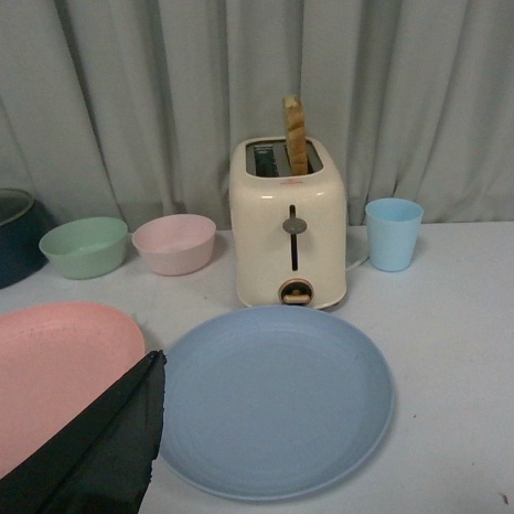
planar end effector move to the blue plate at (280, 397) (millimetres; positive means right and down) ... (-19, 259)
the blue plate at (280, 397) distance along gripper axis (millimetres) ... 219
